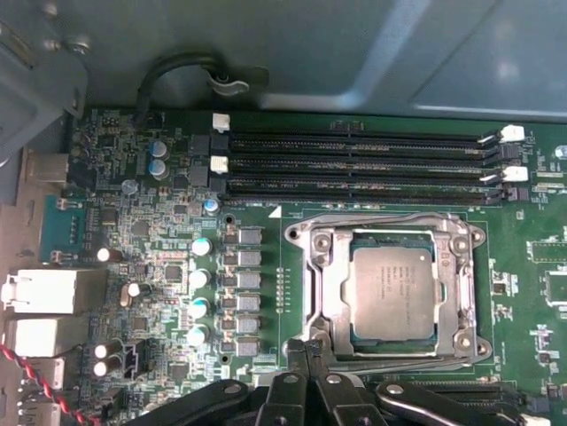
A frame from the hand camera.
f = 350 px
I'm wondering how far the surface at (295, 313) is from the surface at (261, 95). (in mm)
109 mm
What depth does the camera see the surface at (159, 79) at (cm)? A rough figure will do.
15 cm
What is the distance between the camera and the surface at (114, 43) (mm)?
128 mm
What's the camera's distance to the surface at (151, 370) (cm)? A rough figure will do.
16 cm
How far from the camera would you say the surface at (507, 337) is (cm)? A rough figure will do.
17 cm
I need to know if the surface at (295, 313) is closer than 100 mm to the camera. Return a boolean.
False
